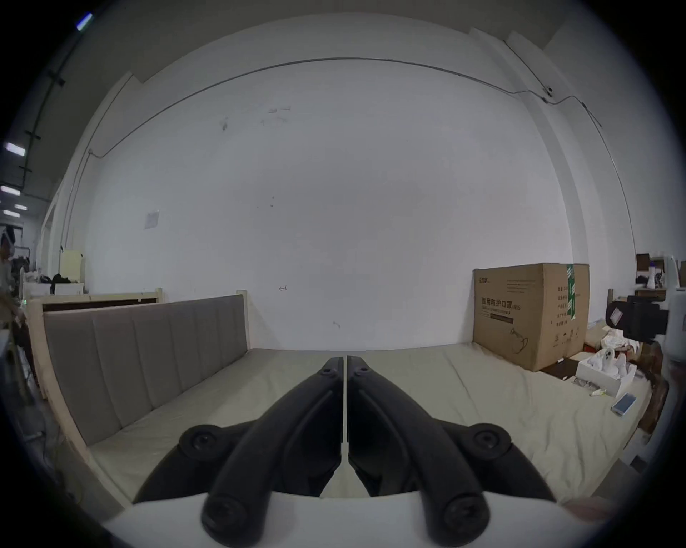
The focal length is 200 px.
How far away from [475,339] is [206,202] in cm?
219.9

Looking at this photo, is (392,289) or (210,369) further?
(392,289)

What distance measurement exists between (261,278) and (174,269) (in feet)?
2.788

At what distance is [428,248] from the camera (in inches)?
47.31

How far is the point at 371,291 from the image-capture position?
1208 mm

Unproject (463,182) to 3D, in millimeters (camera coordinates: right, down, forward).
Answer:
(862, -668, 1197)

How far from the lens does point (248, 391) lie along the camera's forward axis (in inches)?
25.78

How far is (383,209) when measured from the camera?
122.0 cm

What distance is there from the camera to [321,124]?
4.143 ft

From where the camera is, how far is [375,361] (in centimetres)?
100.4

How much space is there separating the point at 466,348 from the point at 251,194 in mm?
1740

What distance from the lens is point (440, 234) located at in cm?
120.0

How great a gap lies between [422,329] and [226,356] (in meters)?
1.149

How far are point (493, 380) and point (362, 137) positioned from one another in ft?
5.343

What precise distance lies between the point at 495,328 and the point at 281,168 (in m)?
1.716

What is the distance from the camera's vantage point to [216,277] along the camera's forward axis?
125.3 cm

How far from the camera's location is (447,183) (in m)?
1.204

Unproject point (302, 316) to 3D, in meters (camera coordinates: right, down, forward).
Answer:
(-0.249, 0.254, 1.218)

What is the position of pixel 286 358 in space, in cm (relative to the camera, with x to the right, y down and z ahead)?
(-32.1, 46.8, 105.7)
